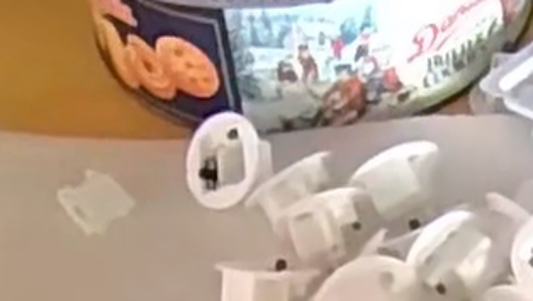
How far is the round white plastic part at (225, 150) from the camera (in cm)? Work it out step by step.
Opposite edges: (227, 111), (227, 209)
True size ~ 3.4 cm
Size in the image = 209 - 111 = 98 px
Focal length ~ 1190 px
Distance = focal length * true size / size in the image = 1190 * 3.4 / 98 = 41.3 cm
